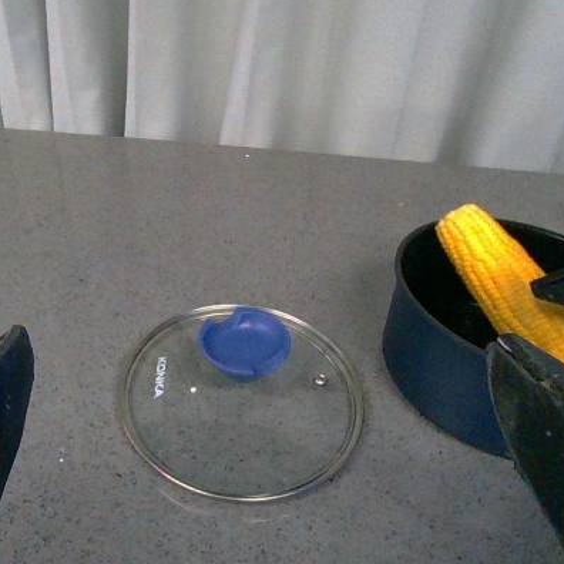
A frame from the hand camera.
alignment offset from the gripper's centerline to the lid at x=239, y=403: 1.7 centimeters to the right; 23.0 centimeters down
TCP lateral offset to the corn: 18.0 centimeters to the right
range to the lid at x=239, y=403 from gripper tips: 30.7 centimeters
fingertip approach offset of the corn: 22.9 centimeters
